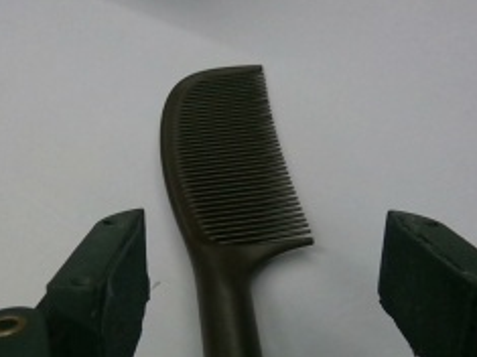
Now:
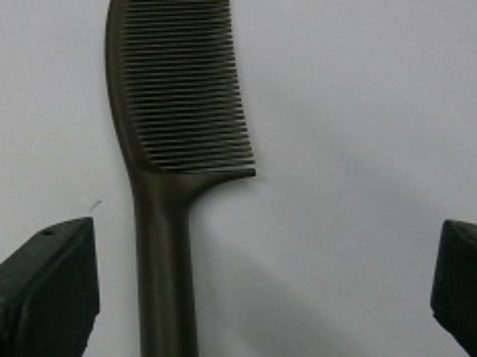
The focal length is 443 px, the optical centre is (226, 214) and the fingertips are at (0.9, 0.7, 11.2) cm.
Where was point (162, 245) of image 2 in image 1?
[226, 315]
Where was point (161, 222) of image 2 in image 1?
[223, 291]
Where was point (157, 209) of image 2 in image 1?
[218, 279]
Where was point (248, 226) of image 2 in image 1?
[312, 294]
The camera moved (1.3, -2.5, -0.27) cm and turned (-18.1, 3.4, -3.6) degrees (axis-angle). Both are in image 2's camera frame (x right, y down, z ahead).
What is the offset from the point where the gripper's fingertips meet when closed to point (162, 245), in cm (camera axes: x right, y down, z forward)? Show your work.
Match in image 1: (226, 315)
Lens distortion: small
Corrected for the turn = (226, 315) rotated by (18.1, -3.4, 3.6) degrees = (198, 172)
Parallax in y = 172 - 245 = -73 px
Pixels from centre = 172 - 214 = -42 px
Depth = (focal length · move down - pixels from centre · move ahead) / parallax = (443 · (-2.5) - (-42) · (-0.27)) / (-73) = (-1107.5 - 11.34) / (-73) = -1118.84 / (-73) = 15.3 cm
Right of the camera = (x - centre x) · depth / focal length = (162 - 226) · 15.3 / 443 = -2.2 cm
Down from the camera = (y - centre y) · depth / focal length = (245 - 214) · 15.3 / 443 = 1.1 cm
Offset = (right, down, depth) - fingertips = (-2.2, 1.1, 15.3) - (0.9, 0.7, 11.2) = (-3.1, 0.4, 4.1) cm
Is that point where the fingertips would close? no
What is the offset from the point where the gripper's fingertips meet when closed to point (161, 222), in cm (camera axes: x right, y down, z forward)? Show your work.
Match in image 1: (223, 291)
Lens distortion: small
Corrected for the turn = (223, 291) rotated by (18.1, -3.4, 3.6) degrees = (196, 149)
Parallax in y = 149 - 222 = -73 px
Pixels from centre = 149 - 214 = -65 px
Depth = (focal length · move down - pixels from centre · move ahead) / parallax = (443 · (-2.5) - (-65) · (-0.27)) / (-73) = (-1107.5 - 17.55) / (-73) = -1125.05 / (-73) = 15.4 cm
Right of the camera = (x - centre x) · depth / focal length = (161 - 226) · 15.4 / 443 = -2.3 cm
Down from the camera = (y - centre y) · depth / focal length = (222 - 214) · 15.4 / 443 = 0.3 cm
Offset = (right, down, depth) - fingertips = (-2.3, 0.3, 15.4) - (0.9, 0.7, 11.2) = (-3.2, -0.4, 4.2) cm
Is that point where the fingertips would close? no
